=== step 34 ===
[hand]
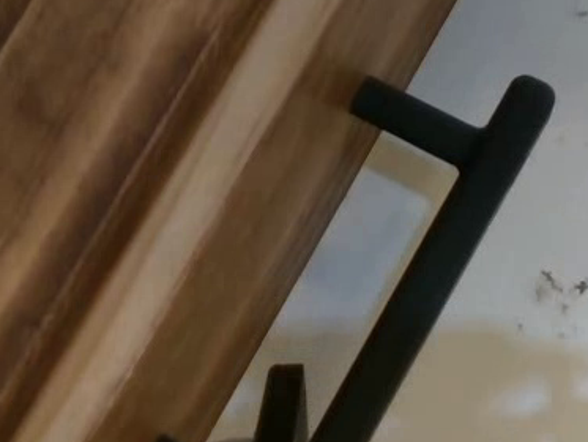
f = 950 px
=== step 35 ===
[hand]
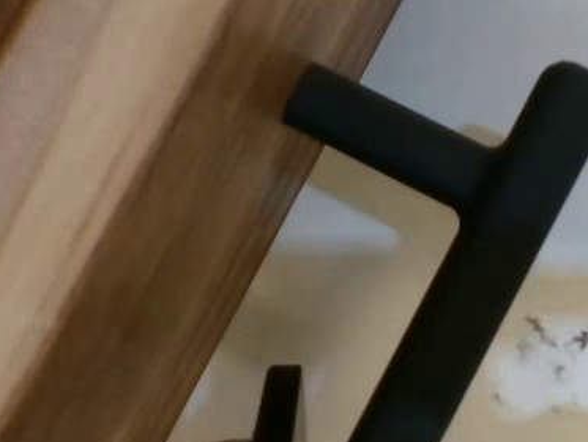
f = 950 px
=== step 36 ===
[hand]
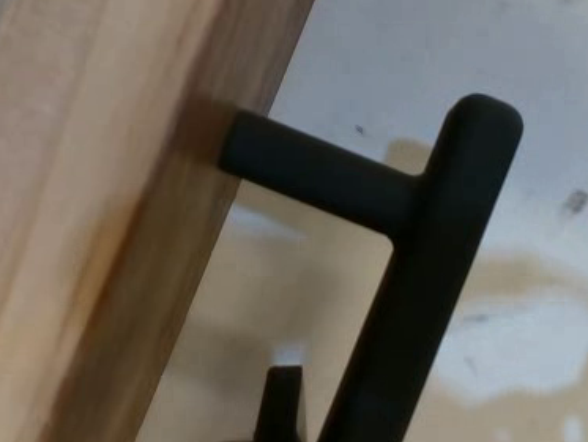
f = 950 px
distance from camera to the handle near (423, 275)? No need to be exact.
Estimated at 17 cm.
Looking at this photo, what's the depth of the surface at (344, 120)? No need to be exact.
26 cm, roughly.
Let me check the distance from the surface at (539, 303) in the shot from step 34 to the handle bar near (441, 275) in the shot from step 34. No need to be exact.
My estimate is 7 cm.
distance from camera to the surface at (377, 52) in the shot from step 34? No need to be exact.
Depth: 30 cm.
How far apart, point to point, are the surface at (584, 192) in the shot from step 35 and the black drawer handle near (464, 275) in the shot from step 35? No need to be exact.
My estimate is 8 cm.
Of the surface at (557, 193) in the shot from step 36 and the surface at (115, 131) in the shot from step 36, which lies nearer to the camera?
Going with the surface at (115, 131) in the shot from step 36.
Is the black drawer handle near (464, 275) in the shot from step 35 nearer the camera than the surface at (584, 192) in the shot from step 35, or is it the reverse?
The nearer one is the black drawer handle near (464, 275) in the shot from step 35.
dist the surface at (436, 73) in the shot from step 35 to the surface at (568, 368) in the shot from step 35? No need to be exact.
That's roughly 8 cm.
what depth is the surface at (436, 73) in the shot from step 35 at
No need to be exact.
Looks like 25 cm.
